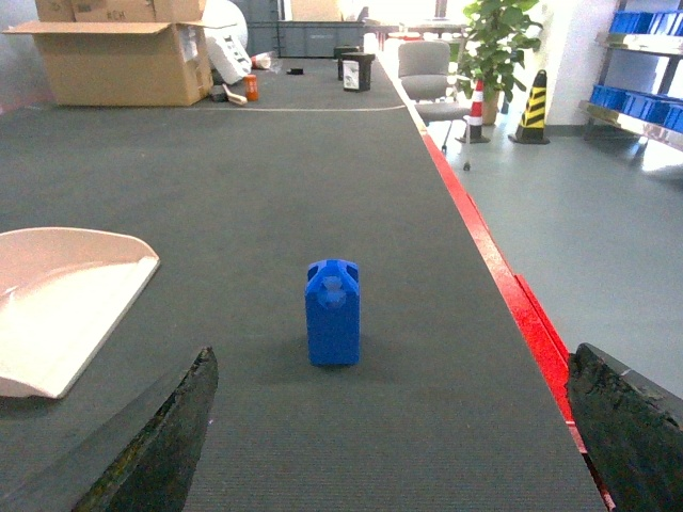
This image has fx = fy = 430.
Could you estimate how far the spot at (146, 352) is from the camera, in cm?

The camera is 41.3cm from the spot at (146, 352).

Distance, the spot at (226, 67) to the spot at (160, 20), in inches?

Best guess: 19.1in.

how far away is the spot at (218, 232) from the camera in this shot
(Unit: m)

0.648m or so.

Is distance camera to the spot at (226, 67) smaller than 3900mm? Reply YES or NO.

YES

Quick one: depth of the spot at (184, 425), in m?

Depth: 0.083m.

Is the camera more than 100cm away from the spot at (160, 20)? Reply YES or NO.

YES

